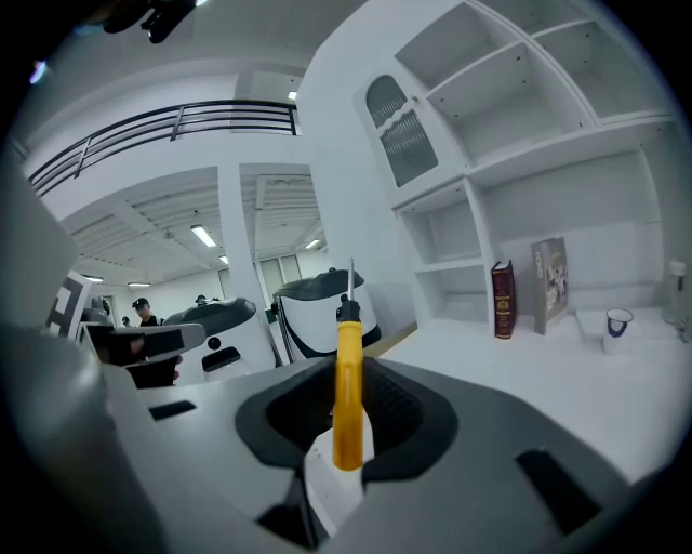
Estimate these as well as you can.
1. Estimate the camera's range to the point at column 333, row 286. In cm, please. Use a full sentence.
Measured from the camera, the point at column 333, row 286 is 89.9 centimeters away.
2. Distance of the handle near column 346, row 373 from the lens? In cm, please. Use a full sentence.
Relative to the camera, the handle near column 346, row 373 sits at a depth of 10.3 centimeters.
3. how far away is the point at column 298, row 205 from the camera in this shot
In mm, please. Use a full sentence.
The point at column 298, row 205 appears at a camera distance of 3229 millimeters.
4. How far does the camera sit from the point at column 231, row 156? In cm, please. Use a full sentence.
The distance between the lens and the point at column 231, row 156 is 125.2 centimeters.
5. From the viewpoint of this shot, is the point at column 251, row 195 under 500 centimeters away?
yes
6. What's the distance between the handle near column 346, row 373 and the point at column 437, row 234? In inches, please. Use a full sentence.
A string stretched from the handle near column 346, row 373 to the point at column 437, row 234 would measure 31.5 inches.
